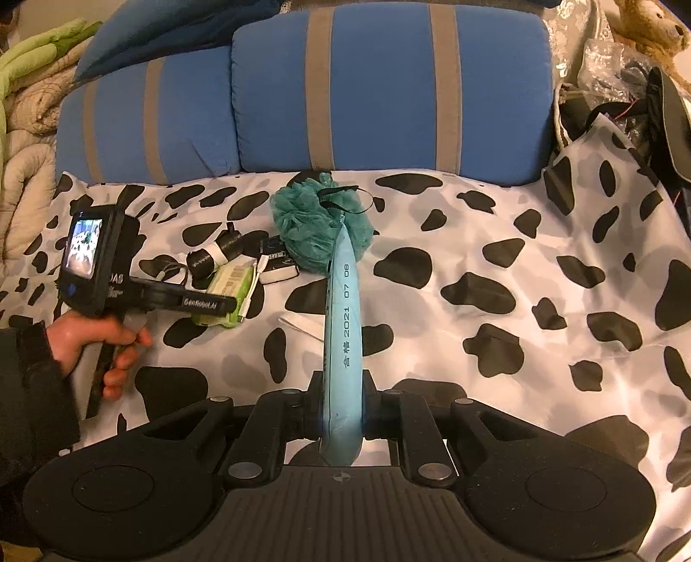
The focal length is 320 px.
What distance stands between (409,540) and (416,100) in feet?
1.829

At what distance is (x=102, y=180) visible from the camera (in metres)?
0.624

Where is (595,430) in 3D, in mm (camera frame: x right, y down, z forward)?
(233, 118, 210)

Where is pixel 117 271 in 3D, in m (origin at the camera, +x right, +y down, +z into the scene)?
(-0.188, -0.025, 0.225)

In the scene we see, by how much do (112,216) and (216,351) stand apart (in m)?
0.190

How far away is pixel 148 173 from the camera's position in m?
0.621

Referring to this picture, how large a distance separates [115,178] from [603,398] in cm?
99.7

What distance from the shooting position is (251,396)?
0.299 metres

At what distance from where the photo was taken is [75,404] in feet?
0.735

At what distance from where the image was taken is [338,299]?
0.130 meters

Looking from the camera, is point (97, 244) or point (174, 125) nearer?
point (97, 244)

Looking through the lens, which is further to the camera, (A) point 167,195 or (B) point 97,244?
(A) point 167,195

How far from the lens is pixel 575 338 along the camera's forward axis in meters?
0.289

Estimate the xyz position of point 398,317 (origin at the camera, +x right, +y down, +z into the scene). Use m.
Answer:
(0.059, 0.017, 0.330)

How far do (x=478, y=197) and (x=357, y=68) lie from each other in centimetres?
29.4

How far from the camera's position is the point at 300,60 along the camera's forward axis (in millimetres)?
451

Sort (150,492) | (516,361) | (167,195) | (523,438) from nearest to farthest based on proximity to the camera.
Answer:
(150,492) < (523,438) < (516,361) < (167,195)

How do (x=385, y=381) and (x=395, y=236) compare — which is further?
(x=395, y=236)

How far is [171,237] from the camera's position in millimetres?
488

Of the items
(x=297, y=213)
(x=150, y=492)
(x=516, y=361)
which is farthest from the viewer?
(x=297, y=213)

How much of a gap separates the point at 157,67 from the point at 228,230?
0.479m

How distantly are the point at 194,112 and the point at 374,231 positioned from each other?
0.466m

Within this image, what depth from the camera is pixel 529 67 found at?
0.361m
